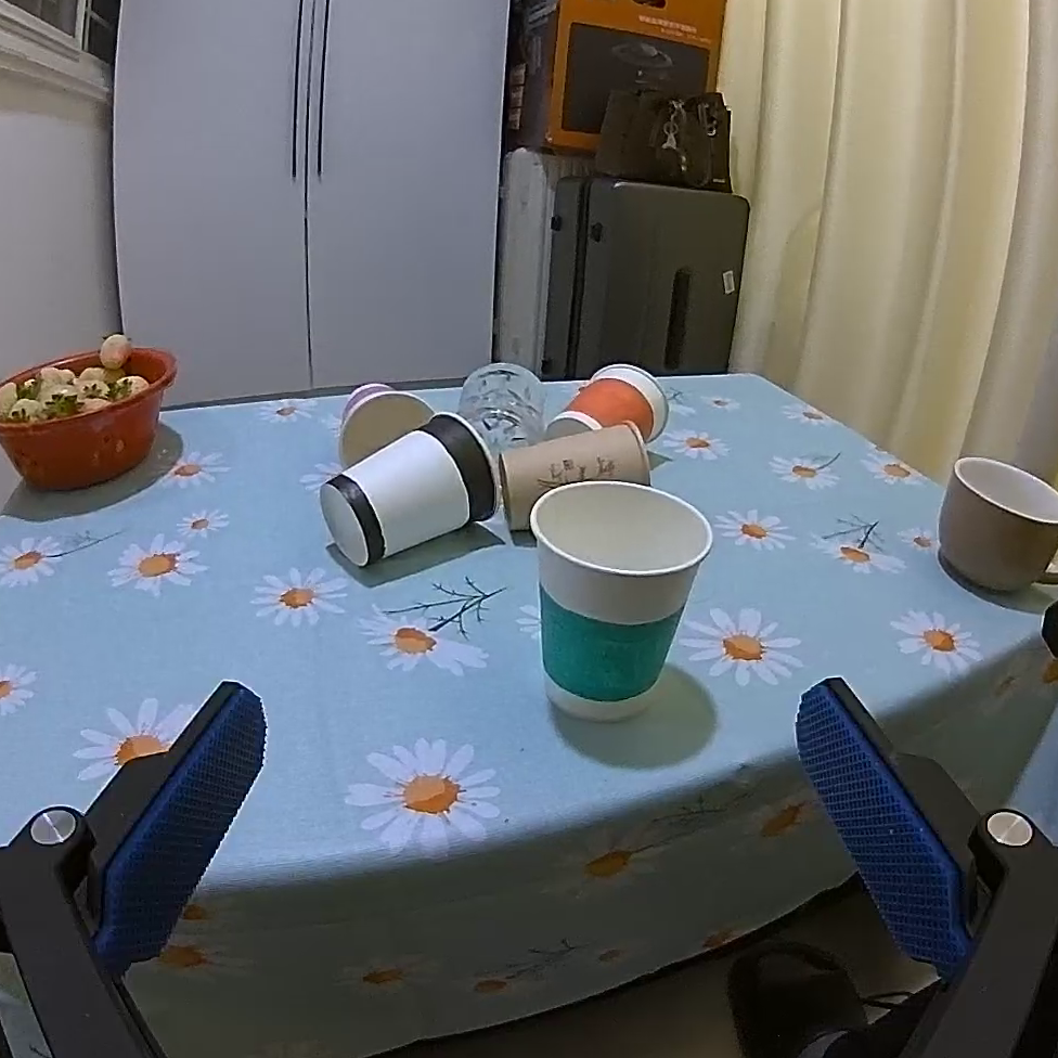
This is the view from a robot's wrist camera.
- Suppose the left side of the image were blacked out. Would the beige mug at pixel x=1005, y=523 be hidden?
(A) yes (B) no
- (B)
- A puck slides from the beige mug horizontally toward the left border of the image. Will it go over the image's central vertical line?
(A) no (B) yes
- (B)
